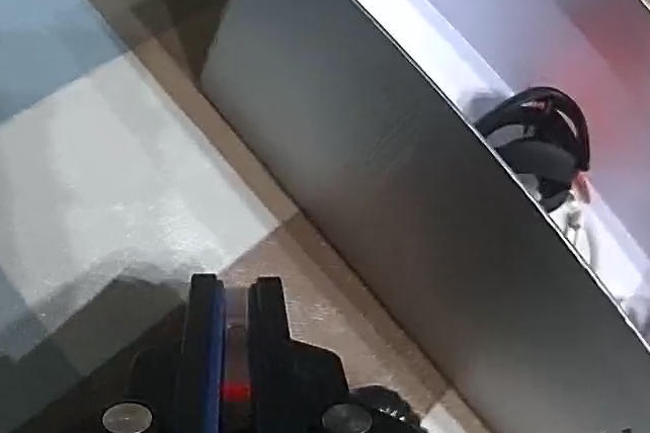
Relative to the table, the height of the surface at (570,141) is 4.5 cm.
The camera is 14.4 cm above the table.
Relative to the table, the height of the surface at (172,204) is 0.0 cm.
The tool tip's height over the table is 1.8 cm.
